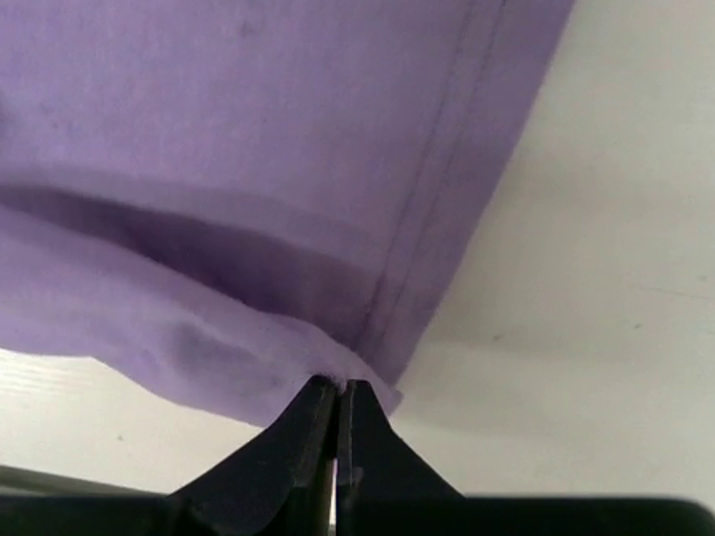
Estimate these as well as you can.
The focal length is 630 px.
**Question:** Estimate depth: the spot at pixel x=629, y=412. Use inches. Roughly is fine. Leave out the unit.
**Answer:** 8

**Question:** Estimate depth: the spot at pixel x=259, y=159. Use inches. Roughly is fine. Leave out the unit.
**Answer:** 6

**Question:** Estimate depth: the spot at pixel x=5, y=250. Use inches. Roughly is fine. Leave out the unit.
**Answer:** 7

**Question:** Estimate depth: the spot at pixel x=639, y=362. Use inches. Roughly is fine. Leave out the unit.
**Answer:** 8

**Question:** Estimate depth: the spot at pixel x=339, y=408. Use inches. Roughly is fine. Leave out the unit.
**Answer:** 5

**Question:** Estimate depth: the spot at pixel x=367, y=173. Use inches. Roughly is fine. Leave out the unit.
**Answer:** 6

